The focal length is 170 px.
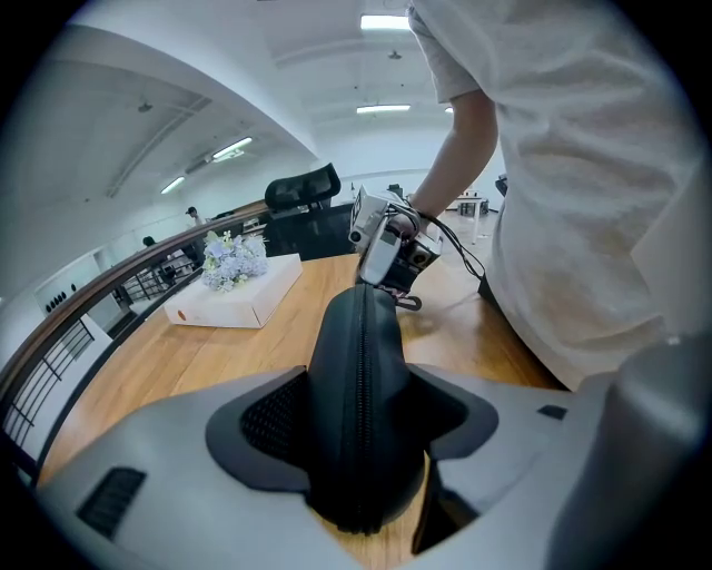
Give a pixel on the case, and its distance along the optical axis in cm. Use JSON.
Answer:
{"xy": [362, 412], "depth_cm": 7.3}

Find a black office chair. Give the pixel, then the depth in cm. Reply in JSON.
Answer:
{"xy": [303, 190], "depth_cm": 66.7}

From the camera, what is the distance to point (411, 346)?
0.695ft

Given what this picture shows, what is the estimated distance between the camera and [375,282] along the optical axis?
17.4 centimetres

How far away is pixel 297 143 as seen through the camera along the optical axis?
8.774 ft

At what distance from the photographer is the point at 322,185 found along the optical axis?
649mm

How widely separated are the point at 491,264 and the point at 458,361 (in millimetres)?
163

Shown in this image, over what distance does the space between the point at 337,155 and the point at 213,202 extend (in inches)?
153.23

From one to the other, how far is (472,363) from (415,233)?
0.616 feet

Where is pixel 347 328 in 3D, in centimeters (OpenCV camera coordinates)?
(-0.5, 3.0, 10.9)

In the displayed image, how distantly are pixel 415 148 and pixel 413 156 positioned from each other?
22.0cm

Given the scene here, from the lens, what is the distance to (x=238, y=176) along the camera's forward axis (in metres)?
3.740

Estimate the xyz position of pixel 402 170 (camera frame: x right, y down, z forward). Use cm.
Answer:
(121.6, -293.3, 378.3)

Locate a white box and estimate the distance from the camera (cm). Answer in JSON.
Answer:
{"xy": [236, 295], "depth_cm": 27.6}

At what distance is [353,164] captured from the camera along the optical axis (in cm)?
381.8

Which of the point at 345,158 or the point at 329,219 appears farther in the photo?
the point at 345,158

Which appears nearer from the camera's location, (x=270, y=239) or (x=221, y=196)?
(x=270, y=239)

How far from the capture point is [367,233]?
244mm

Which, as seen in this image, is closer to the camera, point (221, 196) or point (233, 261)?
point (233, 261)

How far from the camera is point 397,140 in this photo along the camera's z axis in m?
3.434
